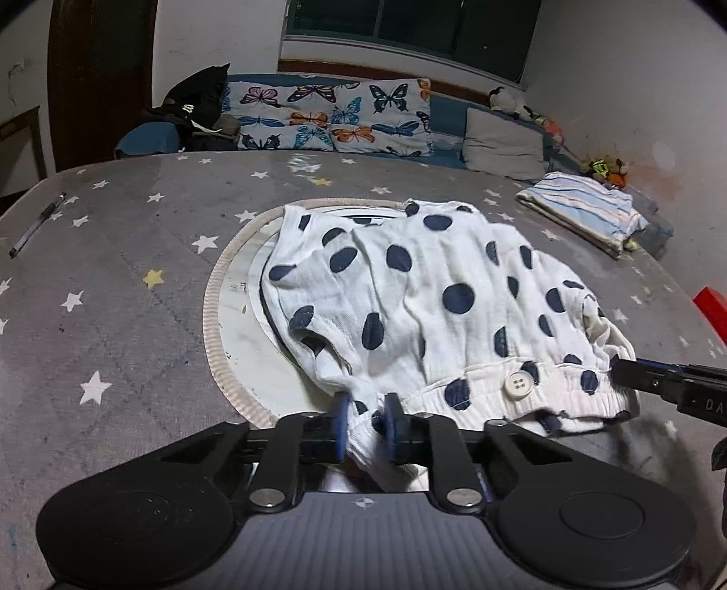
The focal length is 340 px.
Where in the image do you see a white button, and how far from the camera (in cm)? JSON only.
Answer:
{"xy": [517, 385], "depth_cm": 18.4}

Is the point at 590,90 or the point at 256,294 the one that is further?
the point at 590,90

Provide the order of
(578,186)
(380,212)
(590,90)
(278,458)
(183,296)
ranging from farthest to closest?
(590,90)
(578,186)
(380,212)
(183,296)
(278,458)

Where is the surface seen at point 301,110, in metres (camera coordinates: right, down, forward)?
(-0.332, -1.081, 1.491)

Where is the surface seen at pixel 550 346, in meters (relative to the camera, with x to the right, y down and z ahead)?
(0.131, 0.019, 0.214)

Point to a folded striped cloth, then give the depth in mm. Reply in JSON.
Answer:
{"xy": [586, 210], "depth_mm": 448}

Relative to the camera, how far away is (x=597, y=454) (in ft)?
0.578

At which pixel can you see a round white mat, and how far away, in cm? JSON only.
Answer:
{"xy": [236, 317], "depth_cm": 21.8}

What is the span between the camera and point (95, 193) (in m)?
0.322

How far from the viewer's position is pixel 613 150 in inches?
61.78

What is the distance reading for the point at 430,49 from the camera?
6.732ft

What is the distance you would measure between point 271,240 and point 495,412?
231 mm

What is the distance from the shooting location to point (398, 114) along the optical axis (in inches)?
63.52

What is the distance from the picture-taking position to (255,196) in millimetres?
347

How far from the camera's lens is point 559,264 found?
27.5 cm

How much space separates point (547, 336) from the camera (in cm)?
21.8

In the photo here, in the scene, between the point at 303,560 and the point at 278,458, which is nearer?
the point at 303,560

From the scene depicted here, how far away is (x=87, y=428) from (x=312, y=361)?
0.143 meters

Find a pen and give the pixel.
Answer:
[38, 224]

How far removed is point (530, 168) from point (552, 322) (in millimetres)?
2063

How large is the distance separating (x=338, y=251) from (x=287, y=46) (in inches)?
97.49
